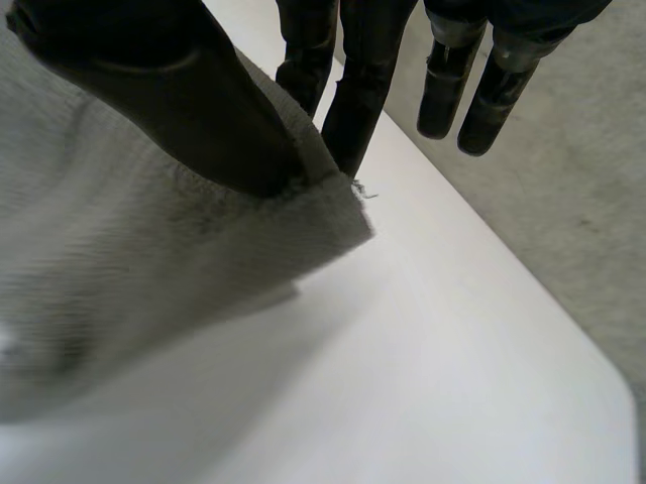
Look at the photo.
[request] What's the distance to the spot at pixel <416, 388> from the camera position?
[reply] Approximately 14.4 in
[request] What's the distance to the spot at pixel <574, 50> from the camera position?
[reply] Approximately 20.3 in
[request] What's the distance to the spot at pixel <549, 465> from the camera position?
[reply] Approximately 15.7 in
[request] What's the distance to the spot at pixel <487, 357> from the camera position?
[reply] Approximately 17.5 in
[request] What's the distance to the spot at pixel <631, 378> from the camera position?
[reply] Approximately 23.3 in
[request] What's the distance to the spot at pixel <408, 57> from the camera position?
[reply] Approximately 25.4 in
